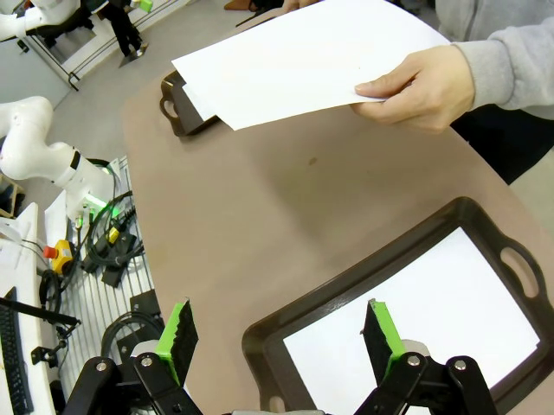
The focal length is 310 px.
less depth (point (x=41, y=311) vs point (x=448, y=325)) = point (x=448, y=325)
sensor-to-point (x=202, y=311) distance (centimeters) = 47.2
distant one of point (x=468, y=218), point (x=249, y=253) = point (x=249, y=253)
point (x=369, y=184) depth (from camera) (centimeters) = 47.9
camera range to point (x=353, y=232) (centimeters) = 45.4
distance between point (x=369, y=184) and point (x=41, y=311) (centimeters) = 71.6
